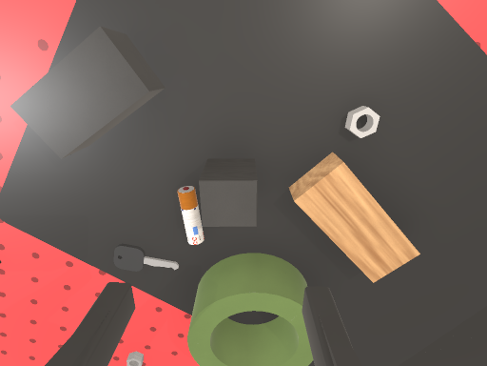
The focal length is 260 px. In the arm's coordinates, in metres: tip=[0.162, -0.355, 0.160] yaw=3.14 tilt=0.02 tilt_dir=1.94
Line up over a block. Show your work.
Block: pixel (228, 193)
Going straight down, the gripper lands at: (228, 212)
Gap right in the image: about 0.001 m
Gap up in the image: about 0.015 m
Image right, in the arm's axes = (cos(yaw), sin(yaw)) = (cos(3.14), sin(3.14)) = (-1.000, 0.002)
Image up, in the arm's axes = (-sin(yaw), cos(yaw)) = (-0.002, -1.000)
Move = gap right * image right + gap up * image up = 0.001 * (-1.000, 0.002) + 0.015 * (-0.002, -1.000) = (-0.001, -0.015) m
New position = tip + move = (0.162, -0.355) + (-0.001, -0.015) = (0.161, -0.370) m
Length of the move = sqrt((-0.001)^2 + (-0.015)^2) = 0.015 m
Lined up to begin with (within 0.02 m)? 0.015 < 0.02, so yes
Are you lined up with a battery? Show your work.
Battery: pixel (190, 214)
Going straight down, the gripper lands at: (228, 212)
Gap right in the image: about -0.032 m
Gap up in the image: about -0.021 m
Image right, in the arm's axes = (cos(yaw), sin(yaw)) = (cos(3.14), sin(3.14)) = (-1.000, 0.002)
Image up, in the arm's axes = (-sin(yaw), cos(yaw)) = (-0.002, -1.000)
Move = gap right * image right + gap up * image up = -0.032 * (-1.000, 0.002) + (-0.021) * (-0.002, -1.000) = (0.032, 0.021) m
New position = tip + move = (0.162, -0.355) + (0.032, 0.021) = (0.194, -0.334) m
Length of the move = sqrt(0.032^2 + 0.021^2) = 0.038 m
Lined up (within 0.02 m)? 0.038 >= 0.02, so no
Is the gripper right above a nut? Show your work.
Nut: pixel (369, 124)
Going straight down, the gripper lands at: (228, 212)
Gap right in the image: about 0.103 m
Gap up in the image: about 0.053 m
Image right, in the arm's axes = (cos(yaw), sin(yaw)) = (cos(3.14), sin(3.14)) = (-1.000, 0.002)
Image up, in the arm's axes = (-sin(yaw), cos(yaw)) = (-0.002, -1.000)
Move = gap right * image right + gap up * image up = 0.103 * (-1.000, 0.002) + 0.053 * (-0.002, -1.000) = (-0.103, -0.053) m
New position = tip + move = (0.162, -0.355) + (-0.103, -0.053) = (0.059, -0.408) m
Length of the move = sqrt((-0.103)^2 + (-0.053)^2) = 0.116 m
Lined up (within 0.02 m)? 0.116 >= 0.02, so no
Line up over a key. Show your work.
Key: pixel (137, 258)
Going straight down, the gripper lands at: (228, 212)
Gap right in the image: about -0.087 m
Gap up in the image: about -0.075 m
Image right, in the arm's axes = (cos(yaw), sin(yaw)) = (cos(3.14), sin(3.14)) = (-1.000, 0.002)
Image up, in the arm's axes = (-sin(yaw), cos(yaw)) = (-0.002, -1.000)
Move = gap right * image right + gap up * image up = -0.087 * (-1.000, 0.002) + (-0.075) * (-0.002, -1.000) = (0.087, 0.075) m
New position = tip + move = (0.162, -0.355) + (0.087, 0.075) = (0.249, -0.280) m
Length of the move = sqrt(0.087^2 + 0.075^2) = 0.115 m
Lined up to begin with (within 0.02 m)? 0.115 >= 0.02, so no
